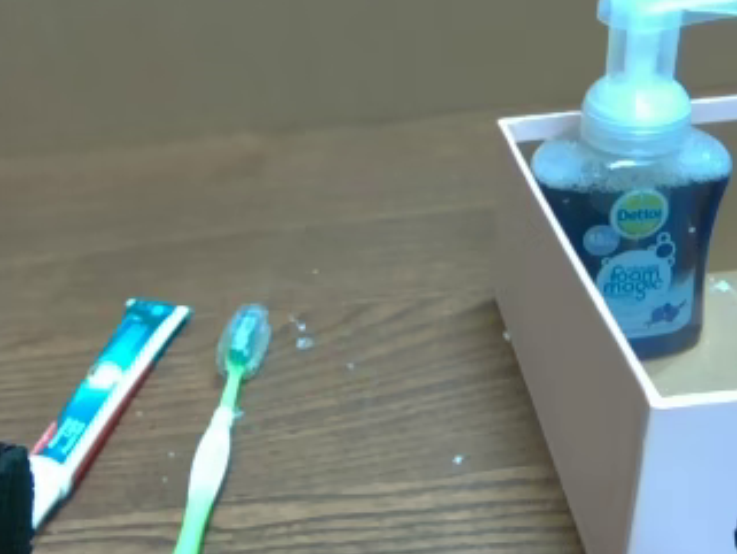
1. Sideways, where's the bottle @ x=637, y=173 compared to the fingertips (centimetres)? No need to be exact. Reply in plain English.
The left/right gap between the gripper fingers and the bottle @ x=637, y=173 measures 10 centimetres right.
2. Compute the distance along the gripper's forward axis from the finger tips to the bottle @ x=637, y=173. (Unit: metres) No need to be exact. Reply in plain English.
The axial distance from the jaws to the bottle @ x=637, y=173 is 0.21 metres.
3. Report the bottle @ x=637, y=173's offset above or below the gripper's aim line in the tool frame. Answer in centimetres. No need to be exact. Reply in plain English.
The up/down move of the end effector in its own frame that lines it up with the bottle @ x=637, y=173 is 4 centimetres down.
